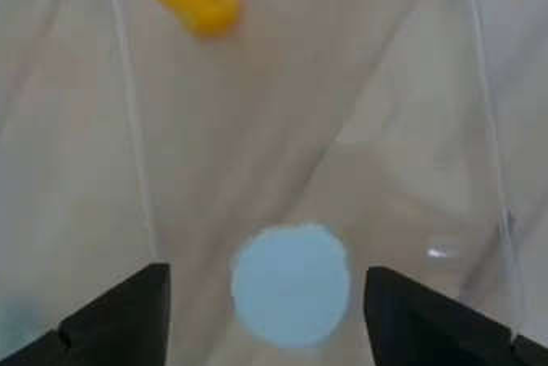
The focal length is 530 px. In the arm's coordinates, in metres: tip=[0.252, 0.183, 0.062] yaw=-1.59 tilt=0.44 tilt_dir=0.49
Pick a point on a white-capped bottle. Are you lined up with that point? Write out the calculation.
White-capped bottle: pixel (291, 284)
Going straight down, the gripper lands at: (280, 293)
Offset right in the picture: about 0.003 m
Offset up in the picture: about 0.002 m
Picture right, in the arm's axes = (cos(yaw), sin(yaw)) = (cos(-1.59), sin(-1.59)) = (-0.019, -1.000)
Picture up, in the arm's axes = (-sin(yaw), cos(yaw)) = (1.000, -0.019)
Move = offset right * picture right + offset up * picture up = 0.003 * (-0.019, -1.000) + 0.002 * (1.000, -0.019) = (0.002, -0.003) m
New position = tip + move = (0.252, 0.183) + (0.002, -0.003) = (0.254, 0.180) m
Distance to move = sqrt(0.002^2 + (-0.003)^2) = 0.004 m
Lined up (within 0.02 m)? 0.004 < 0.02, so yes
